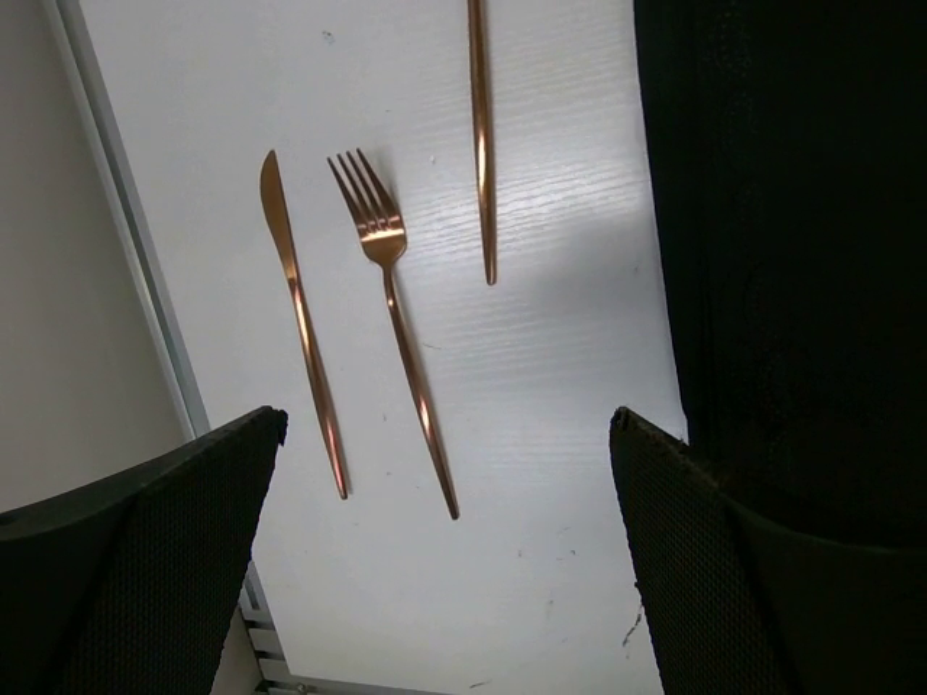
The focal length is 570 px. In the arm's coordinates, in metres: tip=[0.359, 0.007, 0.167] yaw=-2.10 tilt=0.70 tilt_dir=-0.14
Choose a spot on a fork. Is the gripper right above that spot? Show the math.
Fork: pixel (378, 220)
Where the gripper would land: (546, 317)
Gap right in the image ~ -0.090 m
Gap up in the image ~ 0.048 m
Image right, in the arm's axes = (cos(yaw), sin(yaw)) = (cos(-2.10), sin(-2.10)) = (-0.505, -0.863)
Image up, in the arm's axes = (-sin(yaw), cos(yaw)) = (0.863, -0.505)
Move = gap right * image right + gap up * image up = -0.090 * (-0.505, -0.863) + 0.048 * (0.863, -0.505) = (0.087, 0.053) m
Target = tip + move = (0.359, 0.007) + (0.087, 0.053) = (0.446, 0.060) m
Length of the move = sqrt(0.087**2 + 0.053**2) = 0.102 m
Lined up (within 0.02 m)? 0.102 >= 0.02, so no
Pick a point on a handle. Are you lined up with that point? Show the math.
Handle: pixel (307, 336)
Where the gripper would land: (546, 317)
Gap right in the image ~ -0.142 m
Gap up in the image ~ -0.019 m
Image right, in the arm's axes = (cos(yaw), sin(yaw)) = (cos(-2.10), sin(-2.10)) = (-0.505, -0.863)
Image up, in the arm's axes = (-sin(yaw), cos(yaw)) = (0.863, -0.505)
Move = gap right * image right + gap up * image up = -0.142 * (-0.505, -0.863) + (-0.019) * (0.863, -0.505) = (0.055, 0.132) m
Target = tip + move = (0.359, 0.007) + (0.055, 0.132) = (0.414, 0.139) m
Length of the move = sqrt(0.055**2 + 0.132**2) = 0.143 m
Lined up (within 0.02 m)? 0.143 >= 0.02, so no
